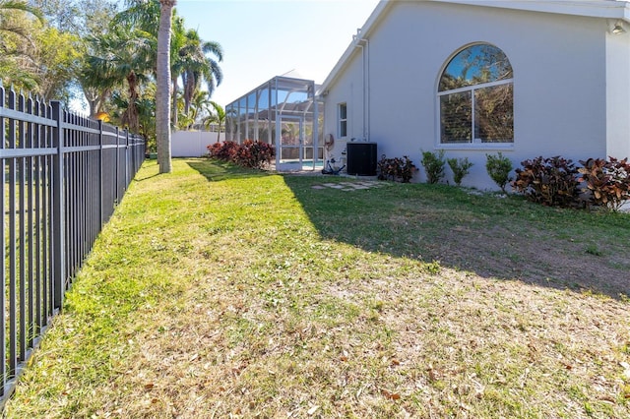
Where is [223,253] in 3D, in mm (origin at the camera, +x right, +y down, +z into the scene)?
(-998, 480, 4199)

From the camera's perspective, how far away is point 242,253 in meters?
4.18

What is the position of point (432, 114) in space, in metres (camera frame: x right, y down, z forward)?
(3.05, -2.46, 9.91)

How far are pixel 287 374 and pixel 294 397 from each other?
0.19 meters

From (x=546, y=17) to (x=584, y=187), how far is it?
130 inches

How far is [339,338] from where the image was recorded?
8.21 feet

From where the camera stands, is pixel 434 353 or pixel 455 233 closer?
pixel 434 353

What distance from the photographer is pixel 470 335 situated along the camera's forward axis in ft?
8.25

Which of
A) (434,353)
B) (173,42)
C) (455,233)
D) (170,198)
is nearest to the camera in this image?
(434,353)

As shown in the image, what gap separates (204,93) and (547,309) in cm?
4003

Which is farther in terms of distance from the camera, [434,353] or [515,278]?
[515,278]

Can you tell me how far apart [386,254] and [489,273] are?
3.37 feet

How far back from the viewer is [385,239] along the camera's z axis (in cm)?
468

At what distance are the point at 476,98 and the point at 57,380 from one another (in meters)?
9.23

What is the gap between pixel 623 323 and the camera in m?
2.67

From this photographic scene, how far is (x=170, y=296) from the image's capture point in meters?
3.12

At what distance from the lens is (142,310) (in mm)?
2883

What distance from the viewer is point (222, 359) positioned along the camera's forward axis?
230 cm

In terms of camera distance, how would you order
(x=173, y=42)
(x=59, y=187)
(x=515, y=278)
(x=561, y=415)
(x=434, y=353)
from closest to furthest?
(x=561, y=415) < (x=434, y=353) < (x=59, y=187) < (x=515, y=278) < (x=173, y=42)

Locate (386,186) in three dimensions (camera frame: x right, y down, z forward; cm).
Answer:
(176, -57, 943)

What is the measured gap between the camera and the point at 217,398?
1.99 m

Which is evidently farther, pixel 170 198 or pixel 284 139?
pixel 284 139

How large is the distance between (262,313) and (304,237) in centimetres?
196
